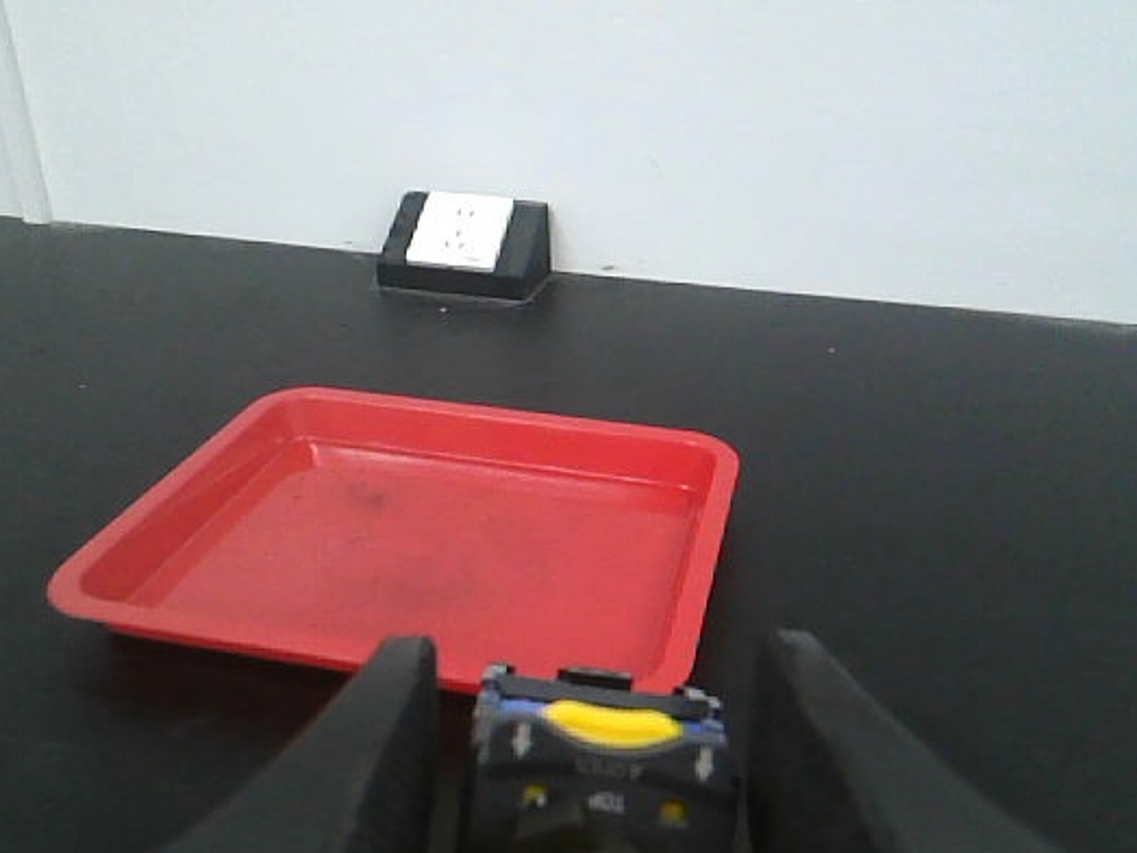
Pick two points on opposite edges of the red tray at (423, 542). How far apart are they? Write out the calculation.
Actual size ~ 33.2 cm
Edge pixels: (131, 507), (711, 577)
Size in pixels = sqrt((711 - 131)**2 + (577 - 507)**2) = 584 px
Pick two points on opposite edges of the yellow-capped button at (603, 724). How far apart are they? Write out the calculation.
Actual size ~ 1.4 cm
Edge pixels: (543, 717), (679, 734)
Size in pixels = sqrt((679 - 543)**2 + (734 - 717)**2) = 137 px
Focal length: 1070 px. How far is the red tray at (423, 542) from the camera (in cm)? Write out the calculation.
Depth = focal length * actual size / size in pixels = 1070 * 33.2 / 584 = 60.8 cm
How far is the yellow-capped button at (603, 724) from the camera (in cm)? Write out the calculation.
Depth = focal length * actual size / size in pixels = 1070 * 1.4 / 137 = 10.9 cm
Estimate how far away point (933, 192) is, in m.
0.958
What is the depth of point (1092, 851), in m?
0.452
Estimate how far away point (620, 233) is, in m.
1.045
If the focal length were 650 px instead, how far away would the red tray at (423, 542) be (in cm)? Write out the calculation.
Depth = focal length * actual size / size in pixels = 650 * 33.2 / 584 = 37.0 cm
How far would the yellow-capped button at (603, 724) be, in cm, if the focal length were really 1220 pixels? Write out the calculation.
Depth = focal length * actual size / size in pixels = 1220 * 1.4 / 137 = 12.5 cm
